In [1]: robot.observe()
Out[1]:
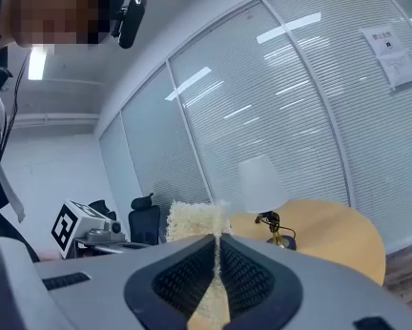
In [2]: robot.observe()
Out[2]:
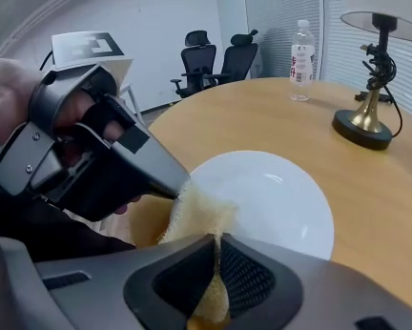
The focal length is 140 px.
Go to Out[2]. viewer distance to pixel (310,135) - 23 cm
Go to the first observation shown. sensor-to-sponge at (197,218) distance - 12 cm
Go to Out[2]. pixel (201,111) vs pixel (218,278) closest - pixel (218,278)
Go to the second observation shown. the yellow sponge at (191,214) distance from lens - 12 cm
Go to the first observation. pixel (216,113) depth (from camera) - 116 cm
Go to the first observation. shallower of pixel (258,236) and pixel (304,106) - pixel (258,236)
